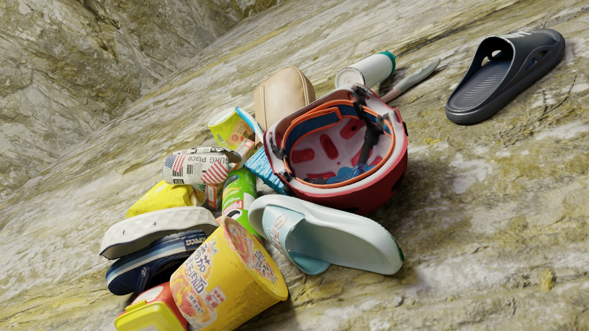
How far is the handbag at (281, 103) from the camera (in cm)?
95.4
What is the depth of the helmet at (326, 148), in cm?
65.6
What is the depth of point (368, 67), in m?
0.913
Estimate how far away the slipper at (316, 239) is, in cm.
57.0
